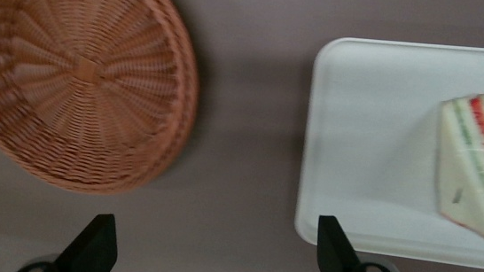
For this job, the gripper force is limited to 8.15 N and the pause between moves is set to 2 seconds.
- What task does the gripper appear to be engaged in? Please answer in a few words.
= Apparently moving an item between containers
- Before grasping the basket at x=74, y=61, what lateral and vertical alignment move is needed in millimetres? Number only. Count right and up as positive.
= [-194, 67]
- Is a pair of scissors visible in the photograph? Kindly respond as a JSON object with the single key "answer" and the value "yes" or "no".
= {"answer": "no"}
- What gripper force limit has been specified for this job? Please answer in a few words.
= 8.15 N
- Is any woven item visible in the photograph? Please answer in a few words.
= Yes, one is visible.
